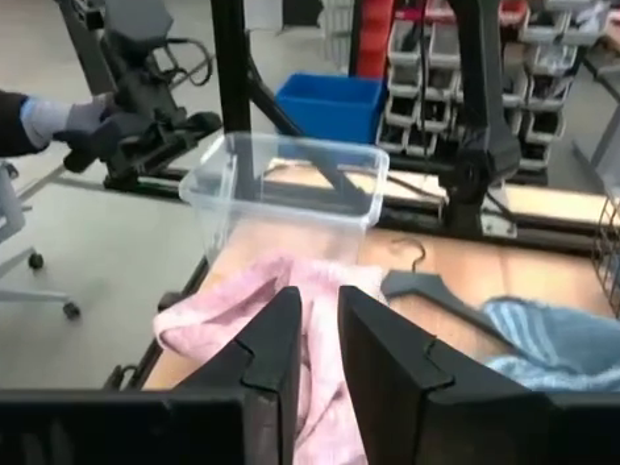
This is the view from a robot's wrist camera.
**Does the pink cloth at (196, 327) sit right of your fingertips?**
No

**Looking at the picture, would you say the pink cloth at (196, 327) is left or right of the towel at (587, 352)?**
Left

